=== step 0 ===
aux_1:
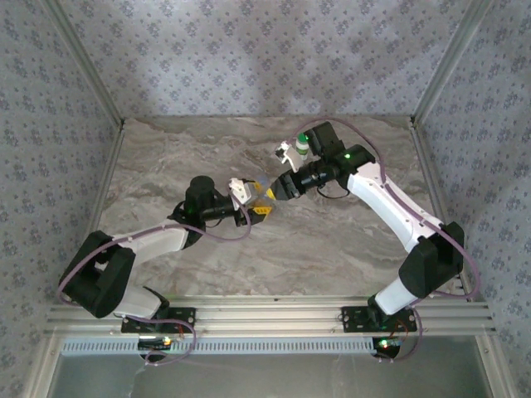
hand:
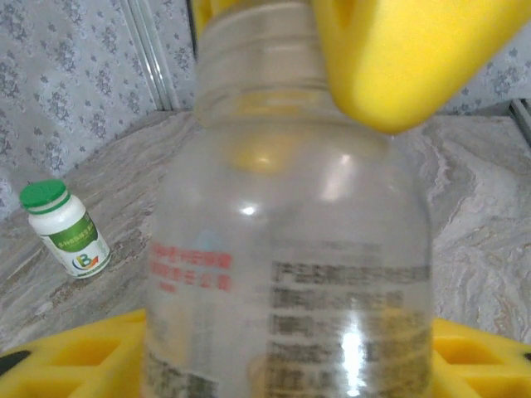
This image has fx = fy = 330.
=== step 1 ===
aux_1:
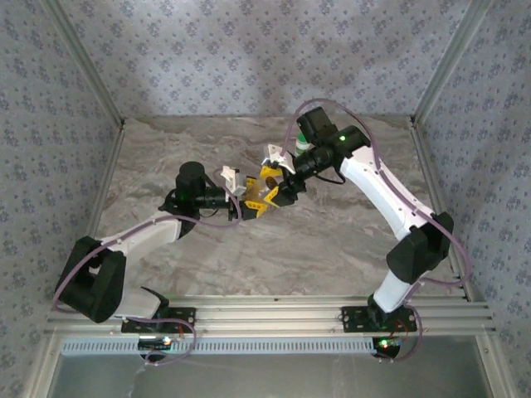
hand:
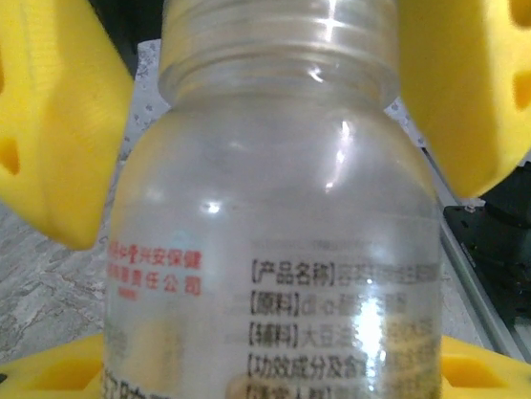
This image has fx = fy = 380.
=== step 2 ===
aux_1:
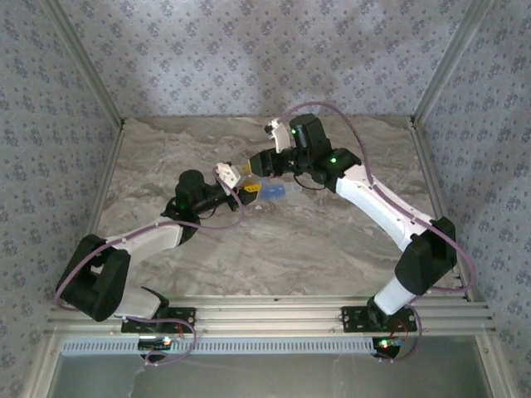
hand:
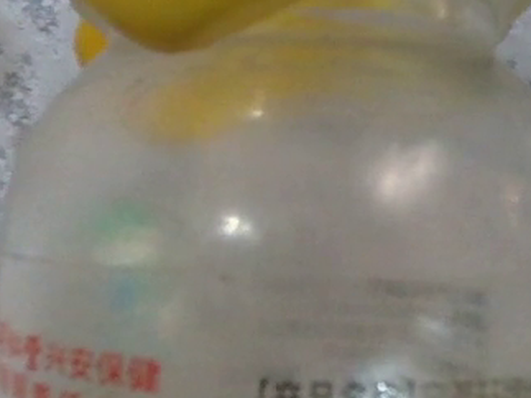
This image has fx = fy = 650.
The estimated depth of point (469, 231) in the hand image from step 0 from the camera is 34.6 centimeters.
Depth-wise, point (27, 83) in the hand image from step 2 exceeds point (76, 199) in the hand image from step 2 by 52.5 centimeters.
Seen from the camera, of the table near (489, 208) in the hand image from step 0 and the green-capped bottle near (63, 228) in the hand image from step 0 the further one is the table.
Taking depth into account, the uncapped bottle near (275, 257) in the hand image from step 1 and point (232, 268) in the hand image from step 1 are 0.5 centimeters apart.
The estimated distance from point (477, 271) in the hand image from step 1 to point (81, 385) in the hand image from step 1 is 46.2 centimeters.
